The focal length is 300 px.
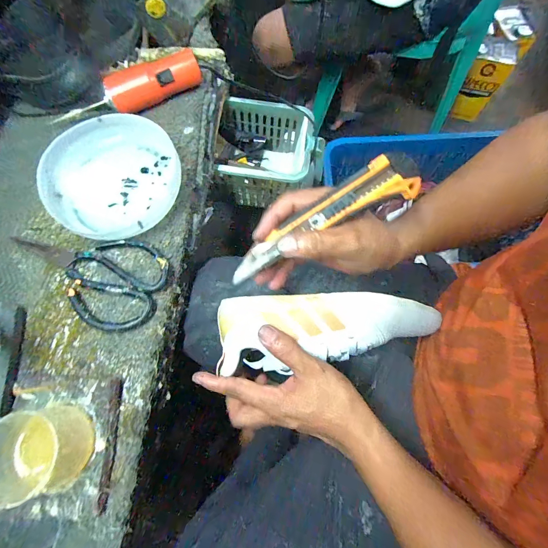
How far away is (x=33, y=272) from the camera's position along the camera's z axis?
33.9 cm

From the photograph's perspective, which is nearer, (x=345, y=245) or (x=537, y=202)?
(x=345, y=245)

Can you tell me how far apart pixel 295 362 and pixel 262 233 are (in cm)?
12.1

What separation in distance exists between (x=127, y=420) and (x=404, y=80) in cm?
101.8

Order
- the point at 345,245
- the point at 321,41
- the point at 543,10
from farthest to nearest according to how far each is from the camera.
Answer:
the point at 543,10 → the point at 321,41 → the point at 345,245

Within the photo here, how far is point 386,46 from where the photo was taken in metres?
0.73

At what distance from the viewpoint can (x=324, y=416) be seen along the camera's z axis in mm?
277

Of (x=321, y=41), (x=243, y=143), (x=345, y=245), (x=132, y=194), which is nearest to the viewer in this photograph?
(x=345, y=245)

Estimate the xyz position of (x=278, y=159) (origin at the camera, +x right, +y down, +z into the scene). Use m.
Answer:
(0.010, -0.229, 0.608)

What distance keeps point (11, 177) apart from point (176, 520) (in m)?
0.45

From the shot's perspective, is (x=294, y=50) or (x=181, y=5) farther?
(x=294, y=50)

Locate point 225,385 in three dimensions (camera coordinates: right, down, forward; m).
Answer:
(-0.049, 0.111, 0.304)

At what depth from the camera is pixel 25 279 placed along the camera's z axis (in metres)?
0.34

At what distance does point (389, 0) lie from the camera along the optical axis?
629 mm

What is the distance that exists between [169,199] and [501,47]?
118.2 cm

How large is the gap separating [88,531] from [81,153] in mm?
392

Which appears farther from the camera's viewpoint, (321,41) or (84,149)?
(321,41)

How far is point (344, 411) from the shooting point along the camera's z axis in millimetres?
278

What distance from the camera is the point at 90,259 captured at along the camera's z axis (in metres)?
0.34

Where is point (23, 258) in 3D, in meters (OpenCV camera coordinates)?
(-0.284, -0.018, 0.345)

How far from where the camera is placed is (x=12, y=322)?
0.32m

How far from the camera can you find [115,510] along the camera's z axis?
0.912 feet

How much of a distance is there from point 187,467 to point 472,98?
1.38 m
